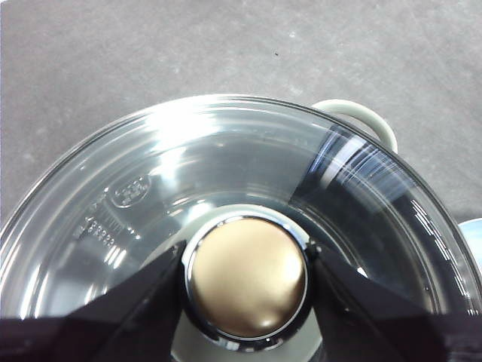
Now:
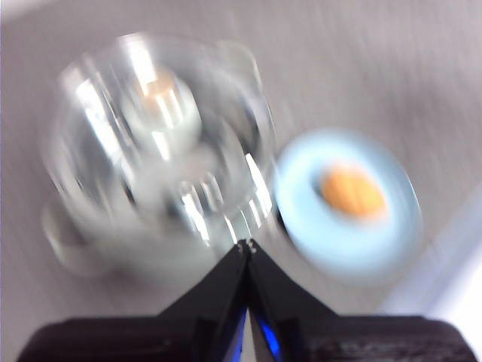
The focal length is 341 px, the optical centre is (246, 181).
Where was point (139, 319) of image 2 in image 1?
on the gripper
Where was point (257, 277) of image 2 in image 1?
on the gripper
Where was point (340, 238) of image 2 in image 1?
out of view
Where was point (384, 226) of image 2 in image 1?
out of view
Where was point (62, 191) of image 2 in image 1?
out of view
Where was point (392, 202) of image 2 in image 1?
out of view
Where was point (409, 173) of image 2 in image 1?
out of view
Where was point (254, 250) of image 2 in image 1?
on the gripper
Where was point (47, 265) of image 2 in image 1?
out of view
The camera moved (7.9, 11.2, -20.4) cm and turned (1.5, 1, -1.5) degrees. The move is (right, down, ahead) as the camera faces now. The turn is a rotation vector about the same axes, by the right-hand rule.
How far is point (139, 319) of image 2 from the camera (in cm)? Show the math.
Same point in image 1: it moves with the camera, so can't triangulate
Depth by eye ≈ 5.8 cm
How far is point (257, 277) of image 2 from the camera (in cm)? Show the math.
Same point in image 1: it moves with the camera, so can't triangulate
Depth by eye ≈ 9.9 cm
